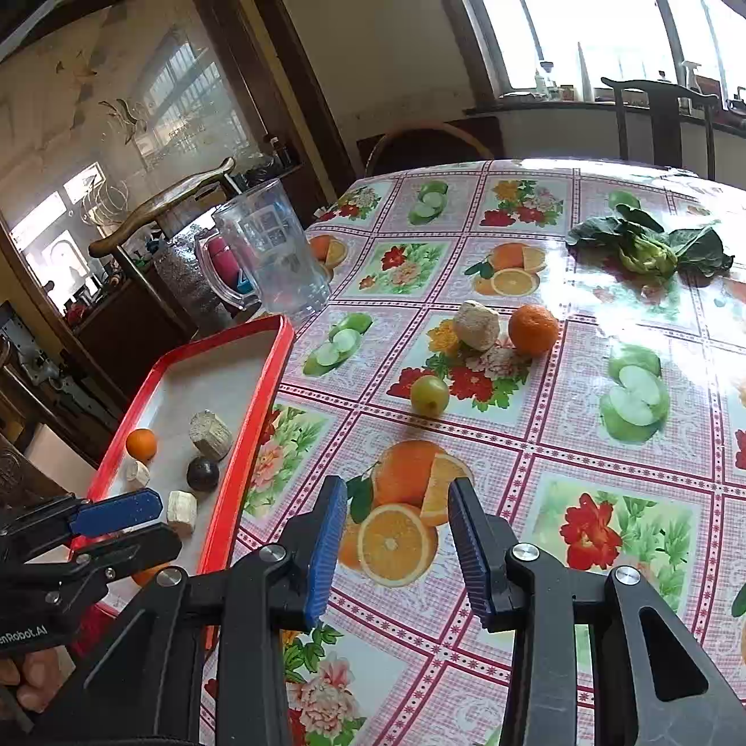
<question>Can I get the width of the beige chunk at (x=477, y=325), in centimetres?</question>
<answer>3.6</answer>
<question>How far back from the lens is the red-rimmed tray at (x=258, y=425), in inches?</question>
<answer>10.1</answer>
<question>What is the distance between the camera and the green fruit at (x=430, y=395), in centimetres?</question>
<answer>21.9</answer>
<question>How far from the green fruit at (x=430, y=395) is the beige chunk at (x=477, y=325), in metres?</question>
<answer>0.067</answer>
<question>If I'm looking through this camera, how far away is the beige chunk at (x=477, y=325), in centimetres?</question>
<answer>24.4</answer>
